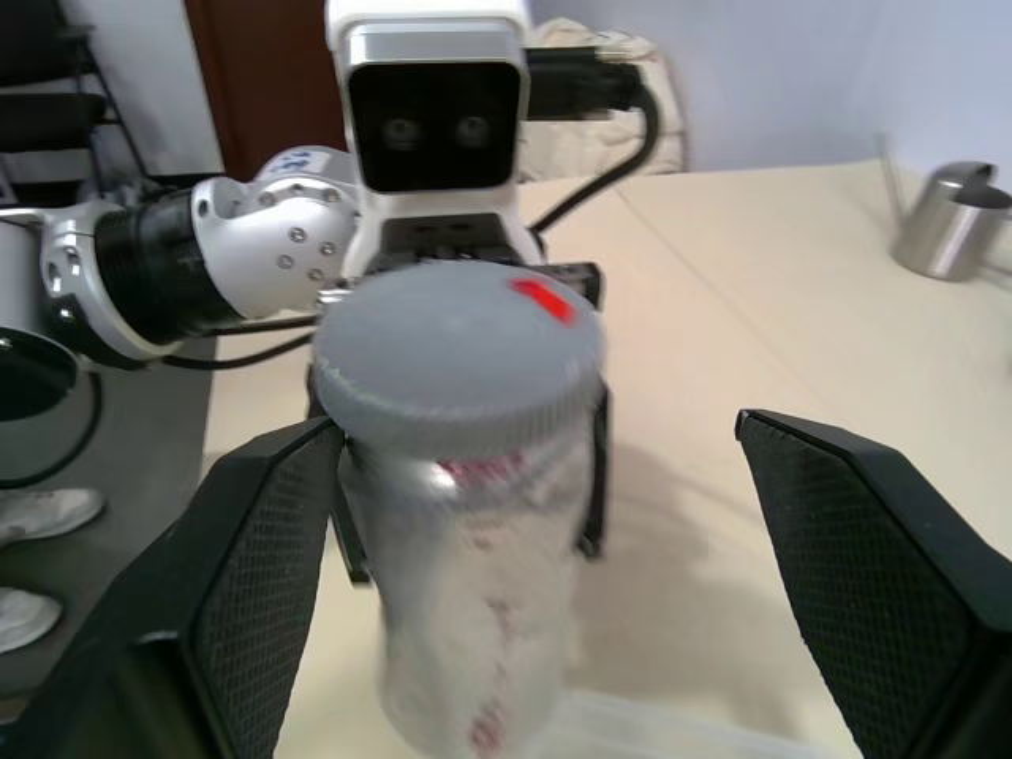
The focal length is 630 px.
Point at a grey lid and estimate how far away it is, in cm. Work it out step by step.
Position in the image: (462, 359)
Endpoints: (313, 360), (601, 360)
Size in pixels = 601 - 313 = 288 px
Real size ≈ 4.7 cm
Distance from the camera = focal length × real size / size in pixels = 630 × 4.7 / 288 = 10.3 cm
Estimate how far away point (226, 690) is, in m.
0.06
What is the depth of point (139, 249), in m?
0.24
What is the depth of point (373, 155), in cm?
16.3
